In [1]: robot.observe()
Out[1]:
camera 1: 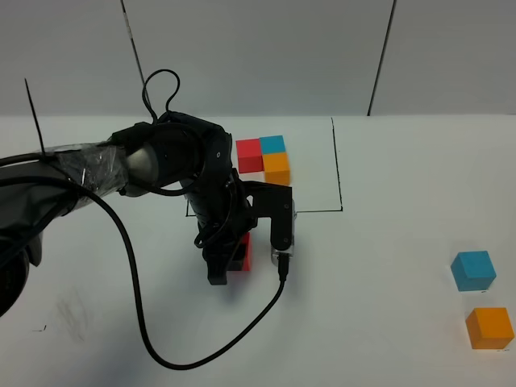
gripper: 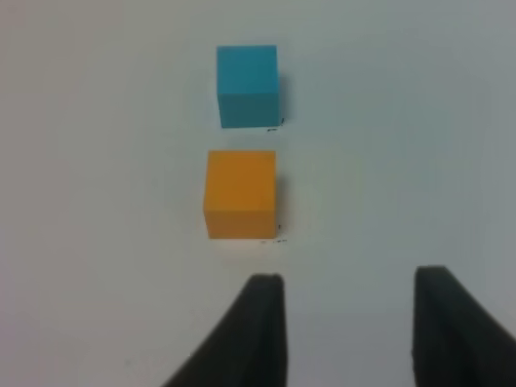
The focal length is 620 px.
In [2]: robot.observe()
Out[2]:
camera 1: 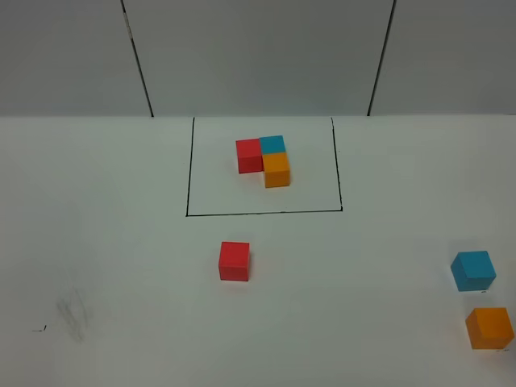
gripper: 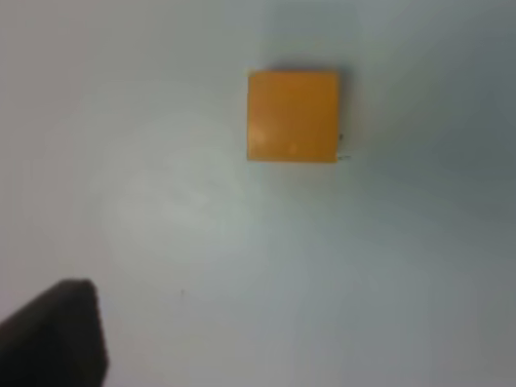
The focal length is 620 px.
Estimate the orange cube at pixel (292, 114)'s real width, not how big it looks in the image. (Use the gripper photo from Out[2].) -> 42mm
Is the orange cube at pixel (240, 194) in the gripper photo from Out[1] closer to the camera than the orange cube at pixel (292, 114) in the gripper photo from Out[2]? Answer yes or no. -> No
